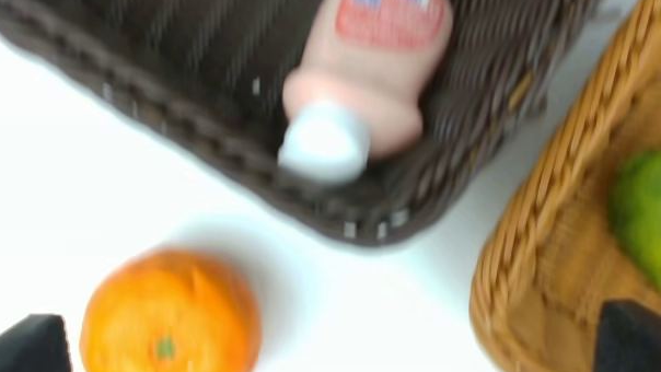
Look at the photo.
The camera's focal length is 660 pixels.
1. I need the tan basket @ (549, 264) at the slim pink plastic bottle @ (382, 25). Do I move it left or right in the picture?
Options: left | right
left
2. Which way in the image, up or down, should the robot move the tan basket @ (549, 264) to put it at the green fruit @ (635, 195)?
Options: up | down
up
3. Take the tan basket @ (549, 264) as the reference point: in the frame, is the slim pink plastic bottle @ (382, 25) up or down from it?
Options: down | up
up
